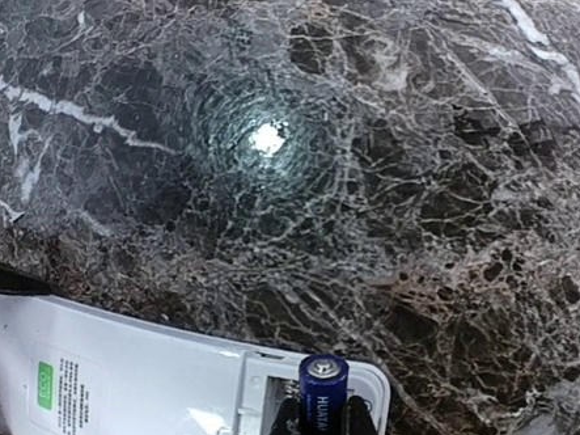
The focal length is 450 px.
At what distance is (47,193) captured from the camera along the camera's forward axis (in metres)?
0.155

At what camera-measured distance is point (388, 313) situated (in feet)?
0.379

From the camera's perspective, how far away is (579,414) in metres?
0.096

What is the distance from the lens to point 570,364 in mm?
99

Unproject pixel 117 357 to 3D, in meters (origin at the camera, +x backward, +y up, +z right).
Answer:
(-0.114, -0.039, -0.048)

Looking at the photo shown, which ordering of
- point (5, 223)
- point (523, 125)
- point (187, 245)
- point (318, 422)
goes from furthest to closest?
point (5, 223), point (187, 245), point (523, 125), point (318, 422)

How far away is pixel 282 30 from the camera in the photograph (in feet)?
0.457

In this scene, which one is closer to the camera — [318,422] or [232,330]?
[318,422]

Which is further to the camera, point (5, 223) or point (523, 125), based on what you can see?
point (5, 223)

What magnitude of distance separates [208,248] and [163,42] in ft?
0.258

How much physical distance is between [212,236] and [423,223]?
0.061 metres

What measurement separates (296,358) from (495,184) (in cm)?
7.0

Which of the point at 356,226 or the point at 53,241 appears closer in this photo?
the point at 356,226

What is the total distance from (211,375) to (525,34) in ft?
0.436

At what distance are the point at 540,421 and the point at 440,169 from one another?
0.247ft

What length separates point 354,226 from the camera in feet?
0.400

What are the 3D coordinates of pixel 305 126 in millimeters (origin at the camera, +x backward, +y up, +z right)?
(-131, 27, 5)

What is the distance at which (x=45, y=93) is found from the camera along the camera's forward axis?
6.51 inches

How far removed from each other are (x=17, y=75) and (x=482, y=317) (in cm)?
20.8

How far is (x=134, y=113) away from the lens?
14.9cm

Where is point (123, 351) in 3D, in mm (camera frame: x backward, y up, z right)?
(-114, -37, -46)

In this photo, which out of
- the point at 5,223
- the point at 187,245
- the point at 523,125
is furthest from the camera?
the point at 5,223

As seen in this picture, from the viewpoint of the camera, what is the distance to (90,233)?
0.477ft
